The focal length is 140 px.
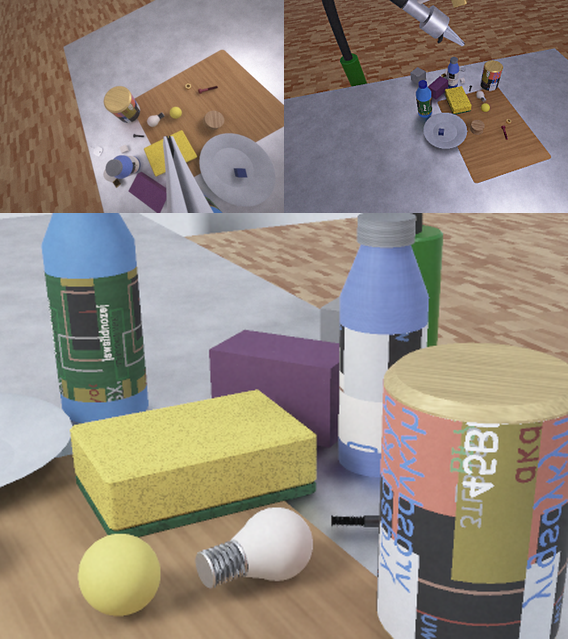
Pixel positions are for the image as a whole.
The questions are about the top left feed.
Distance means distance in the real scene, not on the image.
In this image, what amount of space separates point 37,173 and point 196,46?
1692 mm

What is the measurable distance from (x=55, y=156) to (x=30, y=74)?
119.9cm

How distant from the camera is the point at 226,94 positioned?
0.405 meters

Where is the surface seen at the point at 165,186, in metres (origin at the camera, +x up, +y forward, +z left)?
(-0.205, 0.356, -0.061)

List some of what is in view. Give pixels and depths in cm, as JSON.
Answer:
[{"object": "bolt", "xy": [138, 136], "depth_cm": 40.8}, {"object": "bottle", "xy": [123, 166], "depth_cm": 27.7}, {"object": "ball", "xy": [175, 113], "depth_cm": 38.2}, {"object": "block", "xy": [149, 192], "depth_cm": 31.5}, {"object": "sponge", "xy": [158, 153], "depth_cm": 35.3}, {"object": "can", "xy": [122, 104], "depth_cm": 33.8}]

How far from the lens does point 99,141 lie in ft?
1.426

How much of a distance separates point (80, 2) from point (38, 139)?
6.929 feet

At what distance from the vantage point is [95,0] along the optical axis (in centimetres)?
212.4

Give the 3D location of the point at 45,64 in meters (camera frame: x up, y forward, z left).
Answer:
(0.564, 1.850, 1.286)

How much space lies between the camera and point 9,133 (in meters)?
1.567

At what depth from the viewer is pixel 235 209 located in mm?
313

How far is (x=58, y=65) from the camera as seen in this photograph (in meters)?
1.793

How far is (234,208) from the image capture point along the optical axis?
31.4 cm

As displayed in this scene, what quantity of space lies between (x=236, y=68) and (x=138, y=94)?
312 millimetres

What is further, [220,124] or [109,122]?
[109,122]

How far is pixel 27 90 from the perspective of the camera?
174.8cm

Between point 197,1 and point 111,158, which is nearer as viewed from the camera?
point 111,158

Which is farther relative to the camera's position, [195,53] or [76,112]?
[76,112]
